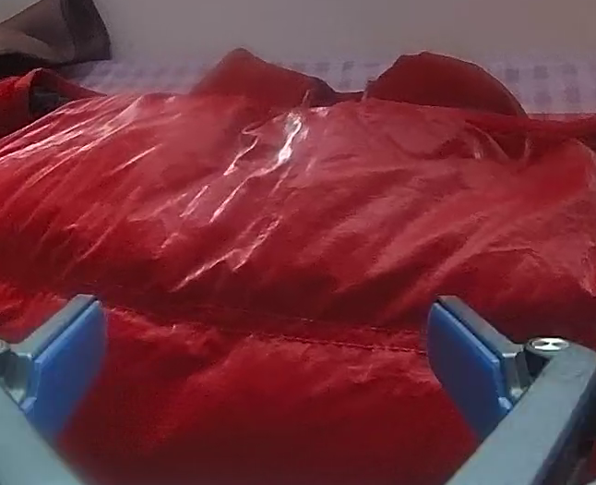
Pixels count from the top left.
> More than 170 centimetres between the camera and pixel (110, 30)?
no
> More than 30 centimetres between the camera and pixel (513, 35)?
yes
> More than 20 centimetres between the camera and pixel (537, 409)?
no
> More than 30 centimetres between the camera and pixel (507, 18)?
yes
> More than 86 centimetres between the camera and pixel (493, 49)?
no
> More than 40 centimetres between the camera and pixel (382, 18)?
yes
